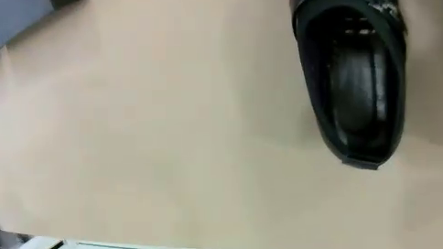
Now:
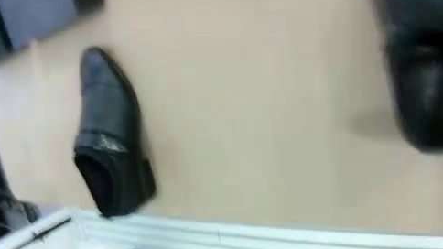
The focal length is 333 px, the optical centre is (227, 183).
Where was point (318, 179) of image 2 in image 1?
[378, 198]
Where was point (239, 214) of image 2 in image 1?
[276, 244]
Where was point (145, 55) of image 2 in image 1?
[143, 53]
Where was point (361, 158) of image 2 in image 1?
[430, 170]
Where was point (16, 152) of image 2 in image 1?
out of view
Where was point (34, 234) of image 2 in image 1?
out of view
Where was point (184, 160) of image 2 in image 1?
[203, 183]
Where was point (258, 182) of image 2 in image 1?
[301, 205]
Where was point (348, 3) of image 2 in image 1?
out of view
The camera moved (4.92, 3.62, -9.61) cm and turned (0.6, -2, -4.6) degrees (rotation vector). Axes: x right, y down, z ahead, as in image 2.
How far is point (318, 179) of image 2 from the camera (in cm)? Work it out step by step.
Same point in image 1: (378, 198)
Lens distortion: too large to triangulate
Depth by eye ≈ 40.8 cm
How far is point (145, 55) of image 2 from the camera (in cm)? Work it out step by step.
Same point in image 1: (143, 53)
Lens distortion: too large to triangulate
Depth by eye ≈ 45.4 cm
